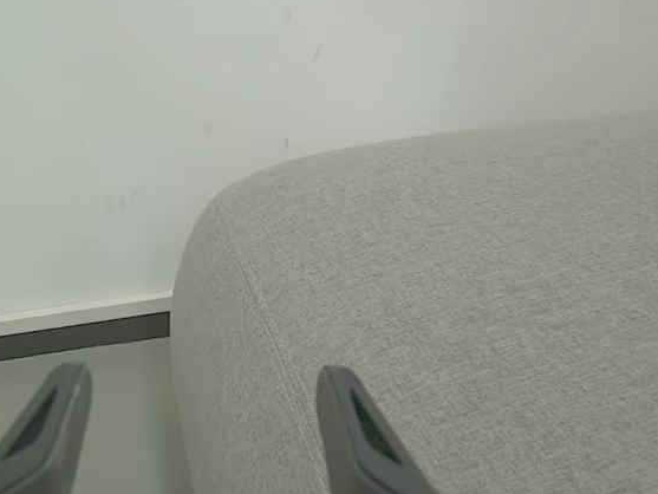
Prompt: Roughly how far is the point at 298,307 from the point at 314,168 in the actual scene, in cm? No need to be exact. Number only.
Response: 15

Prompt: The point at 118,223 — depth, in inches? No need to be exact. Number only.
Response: 26

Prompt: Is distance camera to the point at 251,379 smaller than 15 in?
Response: Yes.

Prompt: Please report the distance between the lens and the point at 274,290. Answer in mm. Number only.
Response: 308

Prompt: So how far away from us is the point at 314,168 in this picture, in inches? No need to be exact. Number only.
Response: 16

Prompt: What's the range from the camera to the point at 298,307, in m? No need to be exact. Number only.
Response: 0.29

